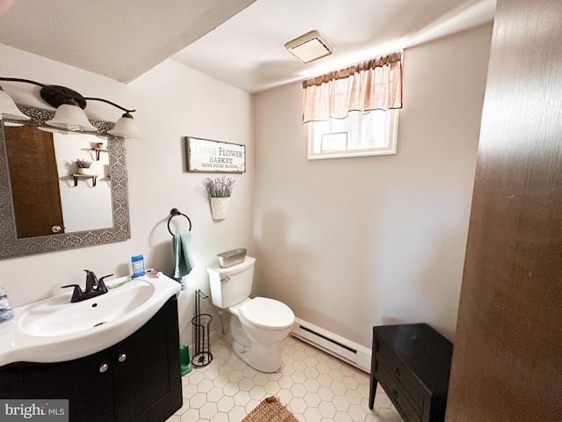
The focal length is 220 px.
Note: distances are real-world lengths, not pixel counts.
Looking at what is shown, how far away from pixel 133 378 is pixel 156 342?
172 millimetres

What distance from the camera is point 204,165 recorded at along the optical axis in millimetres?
1793

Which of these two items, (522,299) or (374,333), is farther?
(374,333)

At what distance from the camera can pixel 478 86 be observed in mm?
1192

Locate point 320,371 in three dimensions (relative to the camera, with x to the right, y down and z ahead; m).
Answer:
(0.32, 1.27, 1.74)

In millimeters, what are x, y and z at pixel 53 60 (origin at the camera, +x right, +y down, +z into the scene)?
(-1166, -770, 1122)

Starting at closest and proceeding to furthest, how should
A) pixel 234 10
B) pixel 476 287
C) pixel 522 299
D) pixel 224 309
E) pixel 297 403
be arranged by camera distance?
pixel 522 299 → pixel 476 287 → pixel 234 10 → pixel 297 403 → pixel 224 309

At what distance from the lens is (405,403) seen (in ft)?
3.74

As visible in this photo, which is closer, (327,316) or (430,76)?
(430,76)

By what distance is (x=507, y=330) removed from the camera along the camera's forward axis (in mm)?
478

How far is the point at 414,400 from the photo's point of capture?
3.54 ft

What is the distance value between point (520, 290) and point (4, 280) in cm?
191

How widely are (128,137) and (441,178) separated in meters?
1.94

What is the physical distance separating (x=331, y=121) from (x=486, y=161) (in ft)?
4.49

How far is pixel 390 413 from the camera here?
1.42 metres

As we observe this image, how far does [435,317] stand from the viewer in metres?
1.43

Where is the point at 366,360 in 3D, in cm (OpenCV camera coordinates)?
(66, 115, 169)

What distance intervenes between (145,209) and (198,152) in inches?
23.1

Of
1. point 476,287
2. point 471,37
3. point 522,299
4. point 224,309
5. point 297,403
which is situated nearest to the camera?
point 522,299

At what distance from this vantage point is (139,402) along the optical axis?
3.84 feet

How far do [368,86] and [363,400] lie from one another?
2.14 metres

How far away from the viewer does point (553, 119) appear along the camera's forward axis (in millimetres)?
382

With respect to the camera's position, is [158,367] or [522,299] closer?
[522,299]
